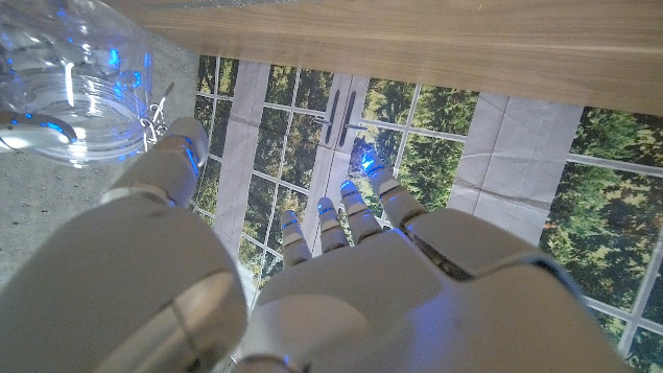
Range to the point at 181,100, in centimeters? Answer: About 87.3 centimeters.
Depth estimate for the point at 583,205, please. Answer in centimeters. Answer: Estimated at 38.1 centimeters.
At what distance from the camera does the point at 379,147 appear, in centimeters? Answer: Roughly 54.1 centimeters from the viewpoint.
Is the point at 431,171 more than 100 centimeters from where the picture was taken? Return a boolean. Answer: False
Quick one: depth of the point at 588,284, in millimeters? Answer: Roughly 371 millimeters.
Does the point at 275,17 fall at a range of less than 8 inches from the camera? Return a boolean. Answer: False
